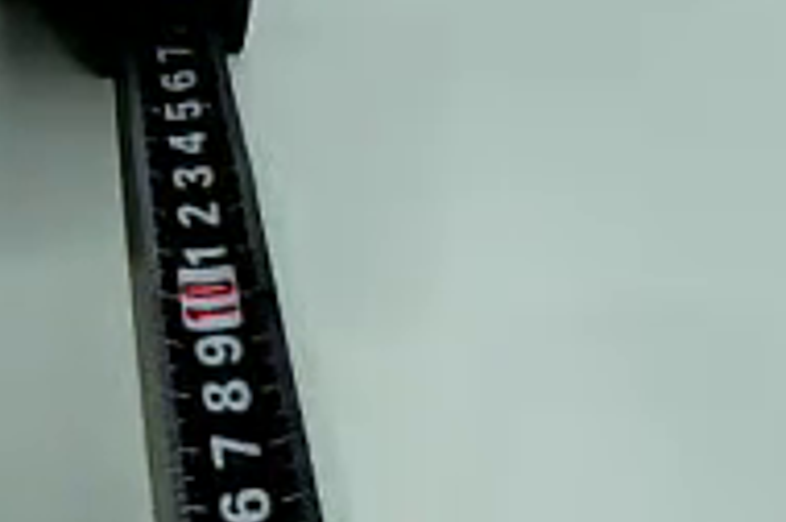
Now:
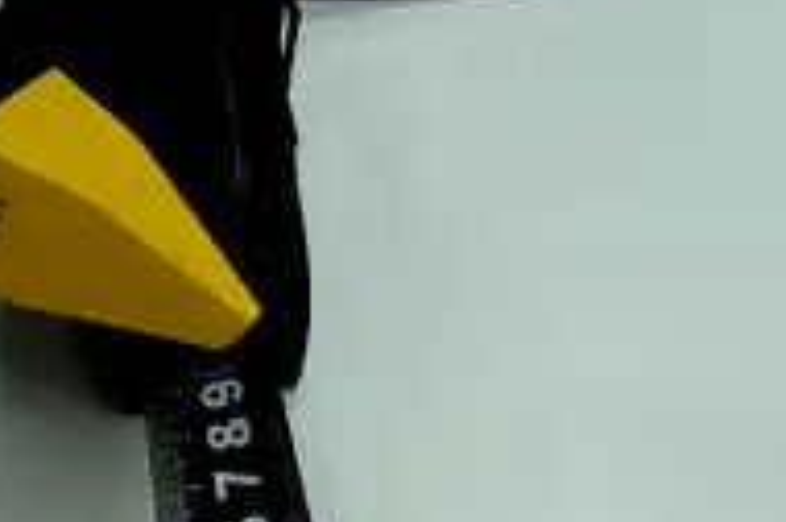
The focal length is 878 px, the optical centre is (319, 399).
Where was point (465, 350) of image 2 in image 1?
[378, 42]
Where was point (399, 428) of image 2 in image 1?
[319, 94]
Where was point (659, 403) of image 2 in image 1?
[543, 85]
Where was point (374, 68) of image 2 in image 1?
out of view
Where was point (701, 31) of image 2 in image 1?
out of view
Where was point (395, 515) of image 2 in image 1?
[311, 152]
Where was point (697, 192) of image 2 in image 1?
out of view
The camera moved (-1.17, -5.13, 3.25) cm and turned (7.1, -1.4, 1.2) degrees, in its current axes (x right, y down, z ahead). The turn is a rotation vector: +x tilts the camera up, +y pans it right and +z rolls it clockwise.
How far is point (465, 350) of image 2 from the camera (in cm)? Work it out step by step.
Match in image 1: (378, 42)
Lens distortion: too large to triangulate
Depth by eye ≈ 17.7 cm
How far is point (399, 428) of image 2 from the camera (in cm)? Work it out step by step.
Match in image 1: (319, 94)
Lens distortion: too large to triangulate
Depth by eye ≈ 16.8 cm
